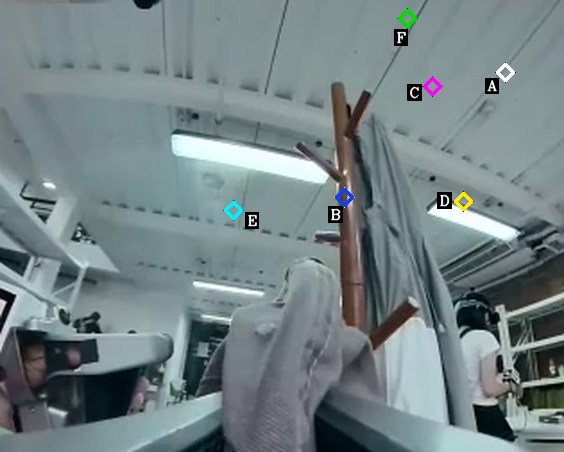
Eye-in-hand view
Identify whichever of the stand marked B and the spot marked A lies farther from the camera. the spot marked A
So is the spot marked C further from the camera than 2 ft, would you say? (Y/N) Y
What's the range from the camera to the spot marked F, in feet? roughly 4 ft
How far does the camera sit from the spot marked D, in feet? roughly 9 ft
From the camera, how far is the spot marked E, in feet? roughly 11 ft
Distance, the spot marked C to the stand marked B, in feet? roughly 6 ft
